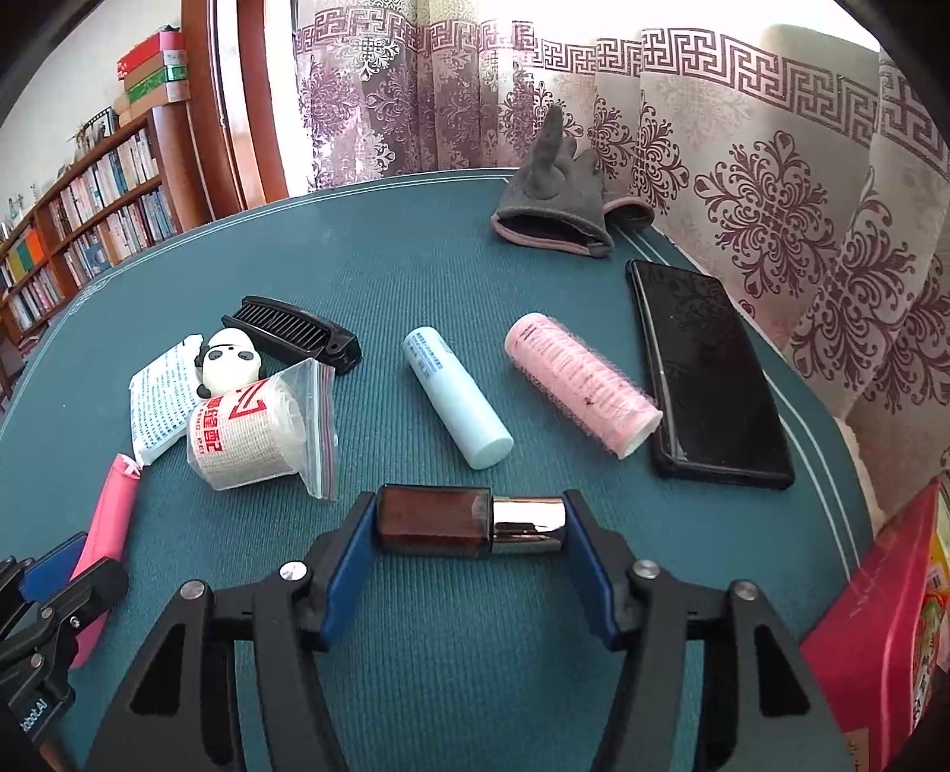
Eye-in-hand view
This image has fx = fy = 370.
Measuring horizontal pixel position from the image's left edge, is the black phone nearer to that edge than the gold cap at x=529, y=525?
no
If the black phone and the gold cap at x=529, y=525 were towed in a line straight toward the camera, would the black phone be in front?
no
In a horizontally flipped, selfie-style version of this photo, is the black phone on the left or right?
left
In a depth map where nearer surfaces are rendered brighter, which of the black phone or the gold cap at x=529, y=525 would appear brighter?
the gold cap
